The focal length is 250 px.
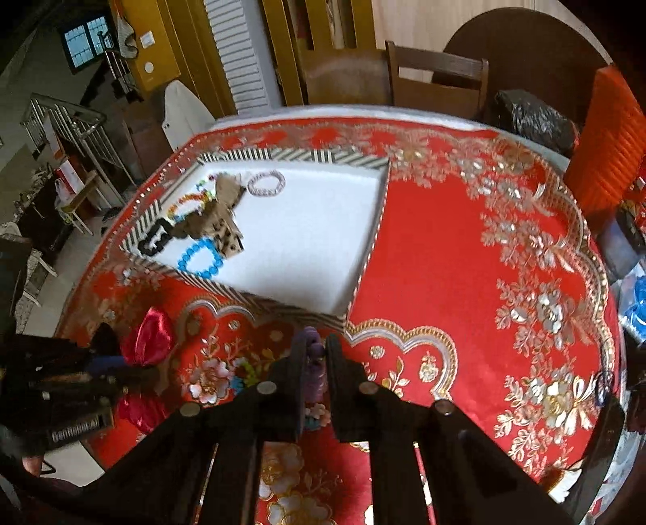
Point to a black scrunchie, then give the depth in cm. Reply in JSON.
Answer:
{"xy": [155, 242], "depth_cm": 30.1}

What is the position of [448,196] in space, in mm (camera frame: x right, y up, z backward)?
(187, 109, -289)

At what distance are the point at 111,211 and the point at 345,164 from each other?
2855mm

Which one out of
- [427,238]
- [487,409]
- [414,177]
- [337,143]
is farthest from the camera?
[337,143]

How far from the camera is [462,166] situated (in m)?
0.33

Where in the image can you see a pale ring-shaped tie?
(266, 183)

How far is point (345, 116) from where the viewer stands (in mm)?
468

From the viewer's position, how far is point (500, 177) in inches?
11.92

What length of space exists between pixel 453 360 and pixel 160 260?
1.195 feet

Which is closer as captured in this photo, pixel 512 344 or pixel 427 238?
pixel 512 344

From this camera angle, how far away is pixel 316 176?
33.8 centimetres

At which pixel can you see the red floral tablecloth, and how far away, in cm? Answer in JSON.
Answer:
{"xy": [444, 263], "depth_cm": 23.5}

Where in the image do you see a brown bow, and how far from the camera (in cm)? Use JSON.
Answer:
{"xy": [218, 213], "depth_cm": 26.8}

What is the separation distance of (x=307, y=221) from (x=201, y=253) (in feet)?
0.45

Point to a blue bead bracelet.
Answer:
(200,258)

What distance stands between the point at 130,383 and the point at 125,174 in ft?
8.48

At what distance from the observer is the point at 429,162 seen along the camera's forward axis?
0.34m

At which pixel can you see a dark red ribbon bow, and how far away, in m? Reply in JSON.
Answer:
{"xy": [150, 337], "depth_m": 0.159}

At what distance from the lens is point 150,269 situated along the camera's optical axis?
0.959 ft

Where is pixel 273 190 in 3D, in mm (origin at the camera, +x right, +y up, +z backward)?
(-54, 121, -333)

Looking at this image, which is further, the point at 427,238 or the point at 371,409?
the point at 427,238

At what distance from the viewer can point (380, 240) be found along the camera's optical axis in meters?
0.26

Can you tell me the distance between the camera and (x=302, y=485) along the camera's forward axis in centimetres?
14.3
